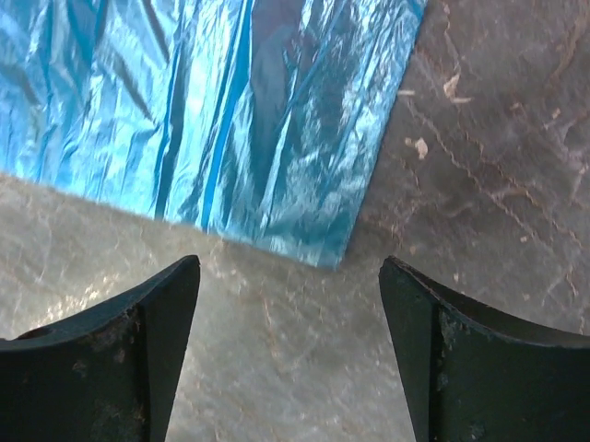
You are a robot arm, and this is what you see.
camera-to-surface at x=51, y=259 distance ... 7.2 in.
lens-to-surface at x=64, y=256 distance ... 7.1 in.
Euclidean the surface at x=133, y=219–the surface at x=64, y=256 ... 1.8 in.
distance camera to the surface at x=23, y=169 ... 6.5 in.
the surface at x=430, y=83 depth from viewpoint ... 5.5 in.
